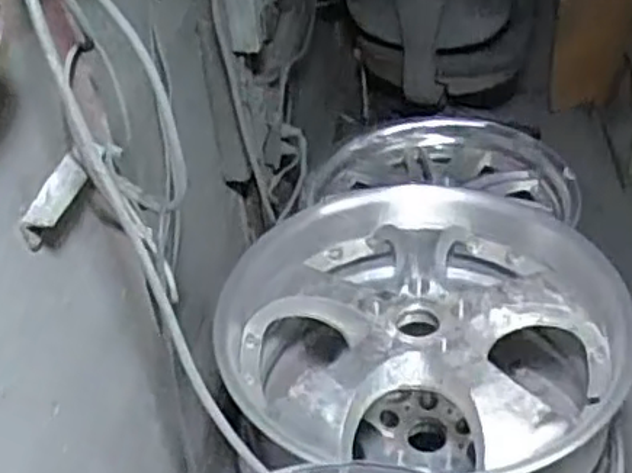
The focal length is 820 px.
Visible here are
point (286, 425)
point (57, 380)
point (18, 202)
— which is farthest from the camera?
point (286, 425)

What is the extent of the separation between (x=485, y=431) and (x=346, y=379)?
16.1 centimetres

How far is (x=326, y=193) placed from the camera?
1.486 meters

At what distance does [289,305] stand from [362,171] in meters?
0.555

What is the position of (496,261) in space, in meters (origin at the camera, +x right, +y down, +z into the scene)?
(0.251, 0.034, 1.163)

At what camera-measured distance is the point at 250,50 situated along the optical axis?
1.240m

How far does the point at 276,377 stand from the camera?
1193mm

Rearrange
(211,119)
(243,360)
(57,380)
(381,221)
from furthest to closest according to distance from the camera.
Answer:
(211,119) → (381,221) → (243,360) → (57,380)

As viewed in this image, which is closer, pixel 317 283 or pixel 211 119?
pixel 317 283

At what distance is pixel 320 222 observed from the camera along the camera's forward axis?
1.141m

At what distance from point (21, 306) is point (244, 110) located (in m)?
0.687

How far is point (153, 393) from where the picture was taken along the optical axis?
95.8 centimetres

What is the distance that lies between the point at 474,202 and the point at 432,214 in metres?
0.060

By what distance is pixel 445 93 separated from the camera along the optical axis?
192.5 centimetres

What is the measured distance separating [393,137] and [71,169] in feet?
2.979

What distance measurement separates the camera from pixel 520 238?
1.098m

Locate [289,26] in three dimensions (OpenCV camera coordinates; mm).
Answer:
(-48, -387, 1483)

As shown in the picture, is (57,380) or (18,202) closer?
(18,202)

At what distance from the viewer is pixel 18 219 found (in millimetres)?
688

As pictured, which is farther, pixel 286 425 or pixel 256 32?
pixel 256 32

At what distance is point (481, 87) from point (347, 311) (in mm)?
1061

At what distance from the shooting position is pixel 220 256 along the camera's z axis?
4.891ft

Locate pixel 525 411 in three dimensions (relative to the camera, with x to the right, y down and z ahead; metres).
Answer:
(0.223, 0.185, 0.903)
